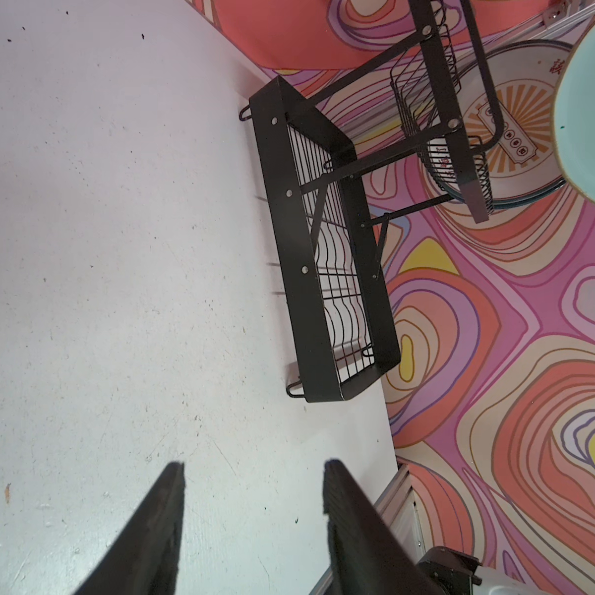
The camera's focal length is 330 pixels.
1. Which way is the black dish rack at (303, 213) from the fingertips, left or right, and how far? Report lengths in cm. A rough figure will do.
right by 6
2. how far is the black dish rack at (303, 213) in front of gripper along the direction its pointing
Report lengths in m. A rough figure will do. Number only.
0.34
